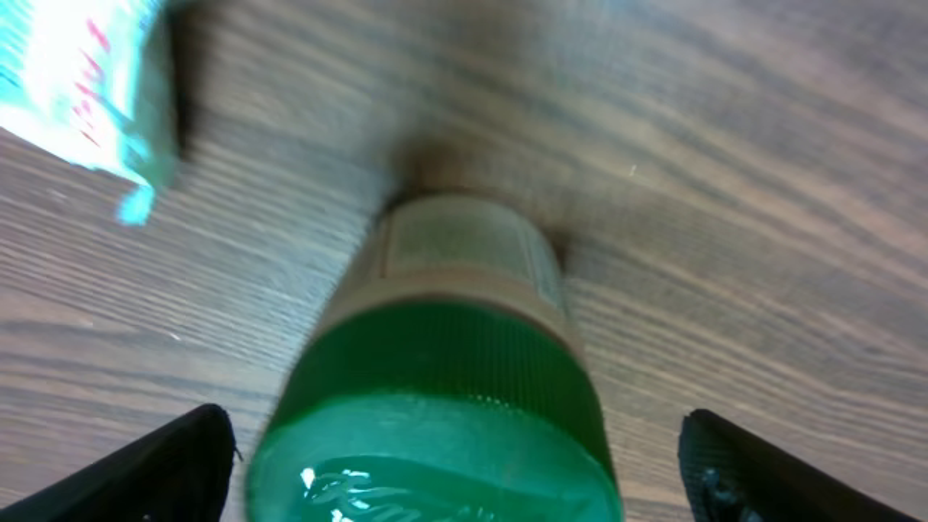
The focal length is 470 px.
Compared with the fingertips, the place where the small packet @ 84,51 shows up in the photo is higher.
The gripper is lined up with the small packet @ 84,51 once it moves 8.0 centimeters to the left and 7.0 centimeters up.
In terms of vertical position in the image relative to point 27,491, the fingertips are further up.
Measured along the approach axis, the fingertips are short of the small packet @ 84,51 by 3.7 centimeters.
